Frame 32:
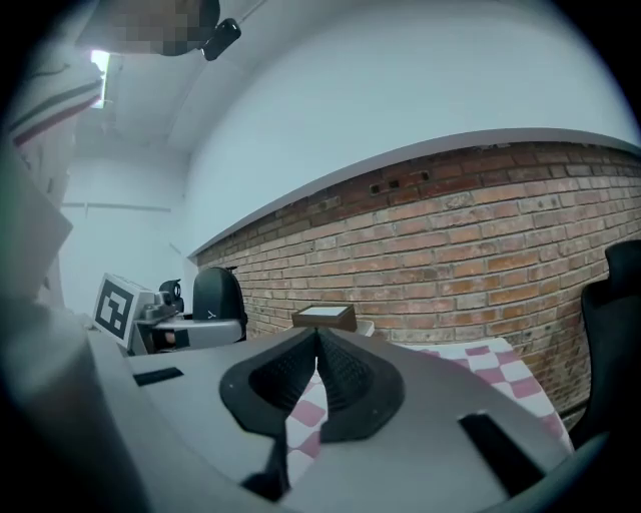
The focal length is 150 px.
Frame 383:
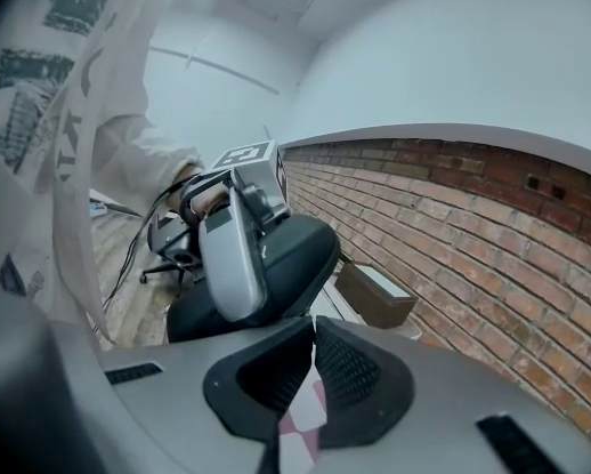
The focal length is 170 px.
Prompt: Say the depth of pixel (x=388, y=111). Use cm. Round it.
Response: about 51 centimetres

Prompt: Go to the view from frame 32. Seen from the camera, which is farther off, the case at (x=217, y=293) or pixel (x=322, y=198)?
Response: pixel (x=322, y=198)

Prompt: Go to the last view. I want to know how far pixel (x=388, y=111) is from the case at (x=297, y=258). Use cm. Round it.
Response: about 73 centimetres

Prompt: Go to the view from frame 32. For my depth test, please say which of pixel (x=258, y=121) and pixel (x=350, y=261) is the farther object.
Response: pixel (x=258, y=121)

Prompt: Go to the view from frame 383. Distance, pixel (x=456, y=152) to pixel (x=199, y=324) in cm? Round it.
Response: about 73 centimetres

